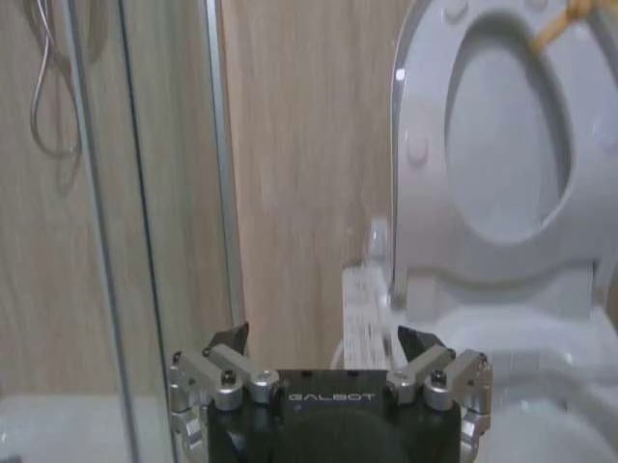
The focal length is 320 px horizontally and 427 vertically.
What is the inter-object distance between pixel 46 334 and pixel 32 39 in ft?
2.224

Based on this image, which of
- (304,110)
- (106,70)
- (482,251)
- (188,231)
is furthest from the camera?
(304,110)

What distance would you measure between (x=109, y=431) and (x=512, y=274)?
43.95 inches

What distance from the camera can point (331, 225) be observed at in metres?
0.883

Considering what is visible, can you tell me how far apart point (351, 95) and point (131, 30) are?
0.530 meters

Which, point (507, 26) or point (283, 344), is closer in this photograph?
point (507, 26)

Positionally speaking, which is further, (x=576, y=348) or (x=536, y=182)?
(x=536, y=182)

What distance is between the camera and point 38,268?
0.991 metres

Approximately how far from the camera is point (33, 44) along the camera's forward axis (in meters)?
0.899

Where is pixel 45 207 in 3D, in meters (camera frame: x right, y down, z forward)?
(-0.814, -0.066, 0.962)

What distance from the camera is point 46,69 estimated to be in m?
0.902

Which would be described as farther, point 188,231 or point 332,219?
point 332,219

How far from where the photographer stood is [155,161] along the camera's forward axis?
55.7cm

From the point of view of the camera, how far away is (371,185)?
865 mm

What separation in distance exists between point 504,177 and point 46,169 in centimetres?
122.0

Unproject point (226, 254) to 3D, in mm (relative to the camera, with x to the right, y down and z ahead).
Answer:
(-234, 38, 877)

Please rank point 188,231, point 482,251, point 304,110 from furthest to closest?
point 304,110 > point 188,231 > point 482,251

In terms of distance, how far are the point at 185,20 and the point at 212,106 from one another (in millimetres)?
166

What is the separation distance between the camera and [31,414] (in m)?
1.001

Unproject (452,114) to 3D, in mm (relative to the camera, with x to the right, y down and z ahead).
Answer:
(269, -172, 584)

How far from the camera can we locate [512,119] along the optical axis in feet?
1.880

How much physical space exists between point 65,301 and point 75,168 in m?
0.326

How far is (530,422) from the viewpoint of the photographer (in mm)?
484
